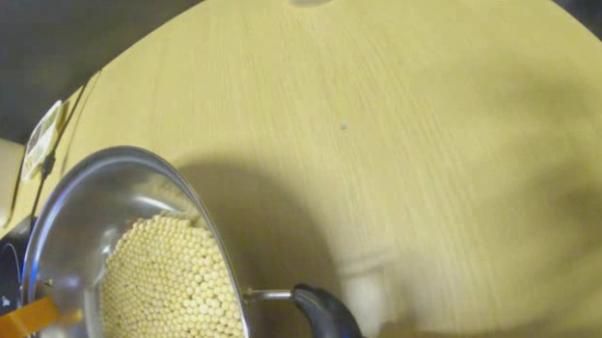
[request] How far back from the lens is the surface at x=233, y=37?
[reply] 32.4 cm.
[request] Quick one: depth of the surface at x=131, y=137?
[reply] 33.2 cm.
[request] Estimate the distance from the camera to the surface at x=319, y=301.
[reply] 10.0 cm.
[request] The surface at x=471, y=94 is how far from the camera?
[reply] 18.5 cm.
[request] How far back from the lens is the surface at x=94, y=180?
[reply] 21.1 cm.
[request] From where this photo was taken, how far away is the surface at x=225, y=289?
[reply] 18.6 cm.
